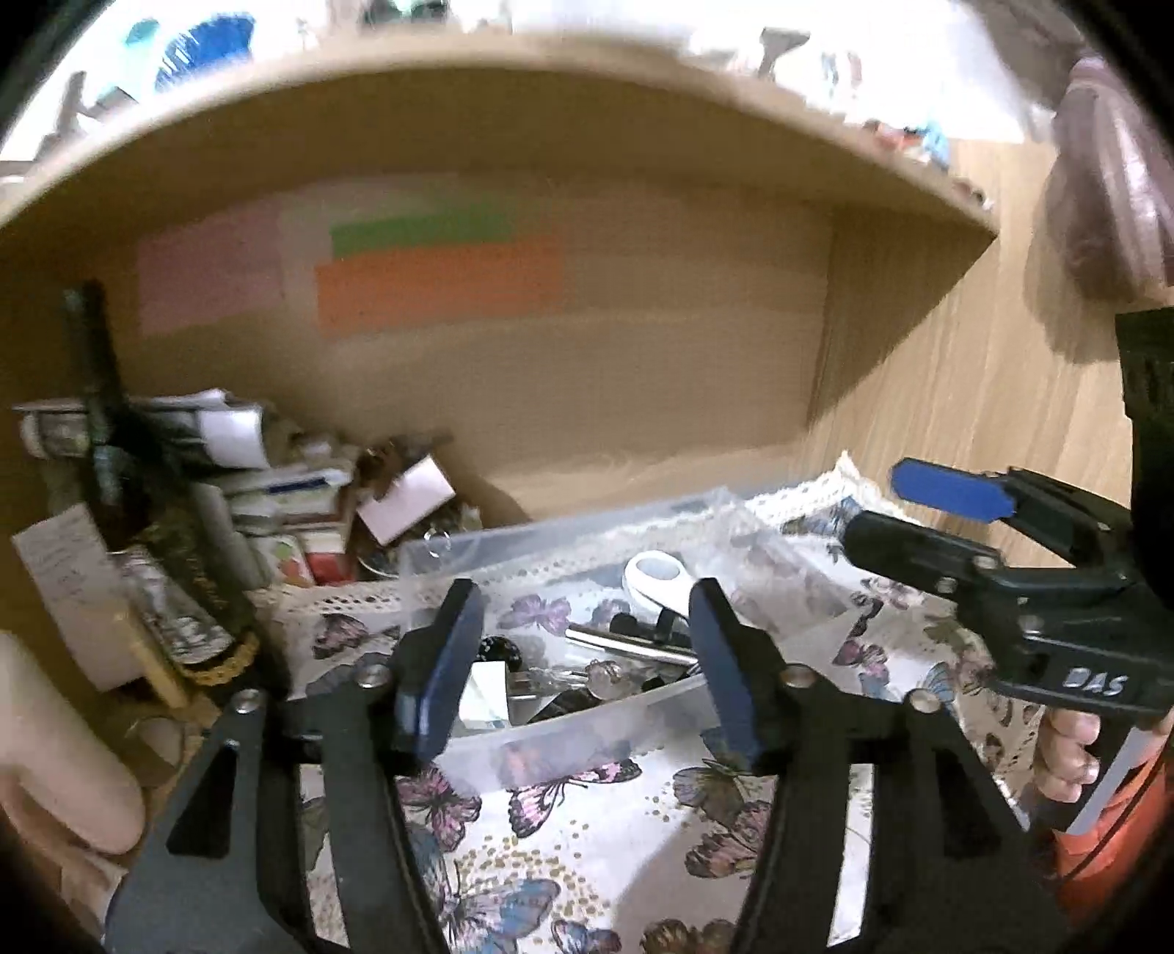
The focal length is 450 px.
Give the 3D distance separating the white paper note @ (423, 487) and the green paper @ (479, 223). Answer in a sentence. The 3D distance between the white paper note @ (423, 487) and the green paper @ (479, 223) comes to 8.3 in.
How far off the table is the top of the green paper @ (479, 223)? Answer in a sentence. The top of the green paper @ (479, 223) is 10.4 in above the table.
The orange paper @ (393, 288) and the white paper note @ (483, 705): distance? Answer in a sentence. Going straight from the orange paper @ (393, 288) to the white paper note @ (483, 705) covers 12.0 in.
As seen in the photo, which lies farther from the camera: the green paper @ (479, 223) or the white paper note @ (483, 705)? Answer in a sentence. Comparing the green paper @ (479, 223) with the white paper note @ (483, 705), the object at greater depth is the green paper.
